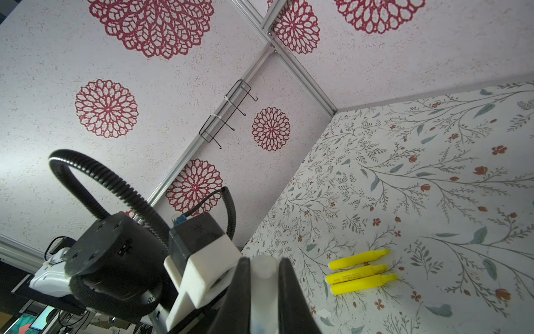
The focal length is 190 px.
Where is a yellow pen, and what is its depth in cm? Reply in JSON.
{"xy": [375, 281], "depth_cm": 31.5}
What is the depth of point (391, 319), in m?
0.280
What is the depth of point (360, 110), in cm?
66.1
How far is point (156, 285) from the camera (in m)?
0.174
